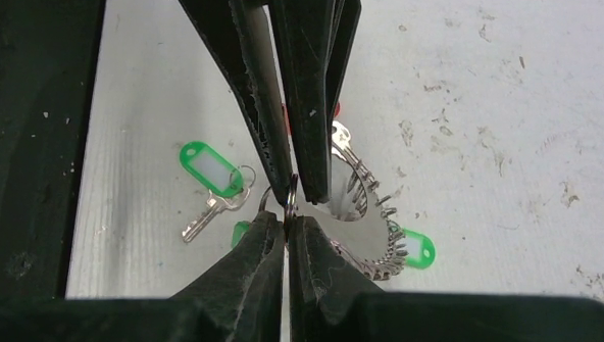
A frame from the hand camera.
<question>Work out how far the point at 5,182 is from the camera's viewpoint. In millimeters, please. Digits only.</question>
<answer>268</answer>
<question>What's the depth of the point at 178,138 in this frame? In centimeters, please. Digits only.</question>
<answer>30.2</answer>
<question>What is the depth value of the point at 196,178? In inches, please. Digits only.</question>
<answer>11.5</answer>
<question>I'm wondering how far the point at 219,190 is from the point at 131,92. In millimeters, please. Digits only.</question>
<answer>97</answer>
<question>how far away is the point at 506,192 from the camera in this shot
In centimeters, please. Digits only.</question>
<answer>33.0</answer>
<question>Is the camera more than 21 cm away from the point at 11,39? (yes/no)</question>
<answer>Yes</answer>
